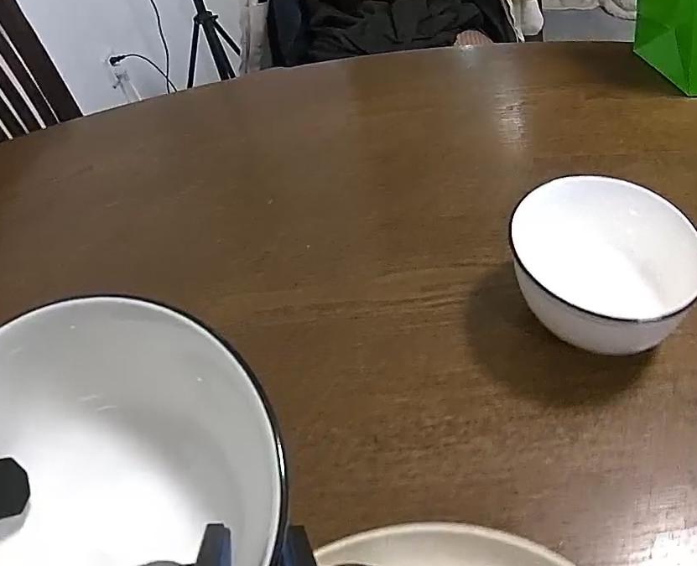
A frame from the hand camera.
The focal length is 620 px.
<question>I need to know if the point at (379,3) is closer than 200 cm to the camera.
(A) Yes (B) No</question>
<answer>(A) Yes</answer>
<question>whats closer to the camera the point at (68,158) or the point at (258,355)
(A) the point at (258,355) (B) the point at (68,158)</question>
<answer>(A) the point at (258,355)</answer>
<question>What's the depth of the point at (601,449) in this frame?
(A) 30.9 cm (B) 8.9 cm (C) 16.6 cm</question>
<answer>(A) 30.9 cm</answer>
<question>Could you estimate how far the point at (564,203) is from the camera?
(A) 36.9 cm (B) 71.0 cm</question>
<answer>(A) 36.9 cm</answer>
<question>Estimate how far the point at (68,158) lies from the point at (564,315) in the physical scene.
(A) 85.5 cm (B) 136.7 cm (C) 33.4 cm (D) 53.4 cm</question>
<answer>(D) 53.4 cm</answer>
